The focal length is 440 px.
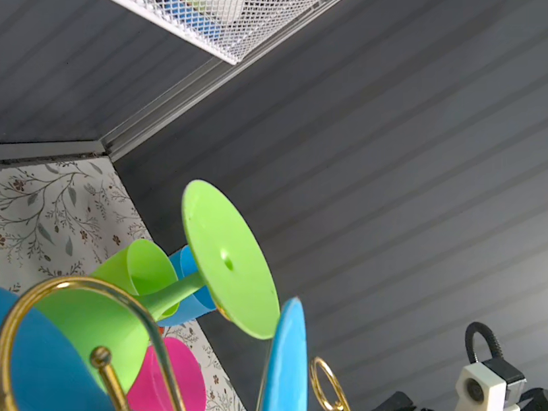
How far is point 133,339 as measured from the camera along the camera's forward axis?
0.707 ft

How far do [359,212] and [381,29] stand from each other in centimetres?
28.4

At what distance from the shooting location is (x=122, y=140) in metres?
0.846

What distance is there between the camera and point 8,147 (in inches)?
24.02

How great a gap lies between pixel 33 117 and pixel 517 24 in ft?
2.360

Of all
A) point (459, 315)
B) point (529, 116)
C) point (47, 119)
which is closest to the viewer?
point (47, 119)

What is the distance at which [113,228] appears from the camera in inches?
28.04

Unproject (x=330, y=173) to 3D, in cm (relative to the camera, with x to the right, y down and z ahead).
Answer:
(9.7, -5.0, 79.7)

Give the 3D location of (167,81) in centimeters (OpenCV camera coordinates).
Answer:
(-18.3, -19.5, 76.3)

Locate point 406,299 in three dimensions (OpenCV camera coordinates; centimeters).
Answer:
(23.6, 15.9, 79.8)

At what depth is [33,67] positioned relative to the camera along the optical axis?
1.585 feet

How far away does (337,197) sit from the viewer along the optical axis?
800mm

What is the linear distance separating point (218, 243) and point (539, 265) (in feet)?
2.373

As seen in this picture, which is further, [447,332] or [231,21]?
[447,332]

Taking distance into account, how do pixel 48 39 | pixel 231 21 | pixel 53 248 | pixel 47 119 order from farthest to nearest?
1. pixel 47 119
2. pixel 53 248
3. pixel 48 39
4. pixel 231 21

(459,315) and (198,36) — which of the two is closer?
(198,36)

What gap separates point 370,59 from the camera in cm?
75.9

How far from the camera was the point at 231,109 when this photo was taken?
2.681 feet

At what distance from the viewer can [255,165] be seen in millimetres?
822

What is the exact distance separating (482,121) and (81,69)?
603 mm

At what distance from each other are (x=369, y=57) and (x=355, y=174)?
18.2 cm

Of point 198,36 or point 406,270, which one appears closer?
point 198,36

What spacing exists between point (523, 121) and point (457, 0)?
204 millimetres
